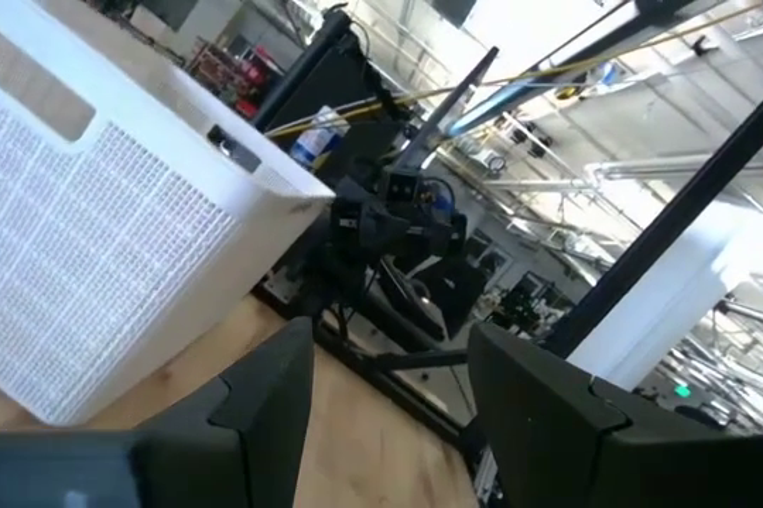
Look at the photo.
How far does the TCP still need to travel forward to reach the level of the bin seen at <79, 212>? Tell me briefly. 17.0 cm from the fingertips.
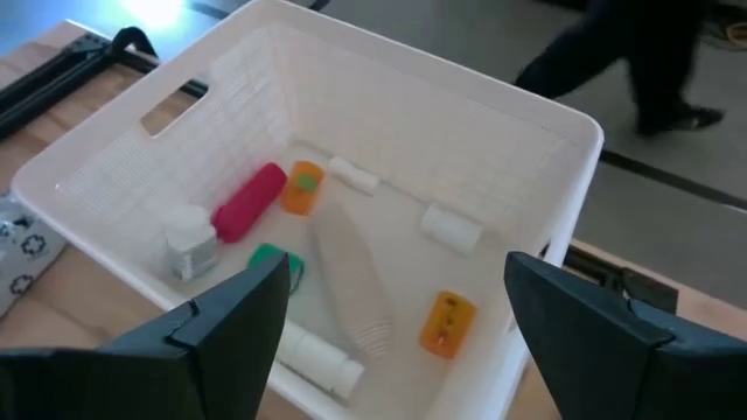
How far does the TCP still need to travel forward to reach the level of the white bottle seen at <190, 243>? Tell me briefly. 27.6 cm from the fingertips.
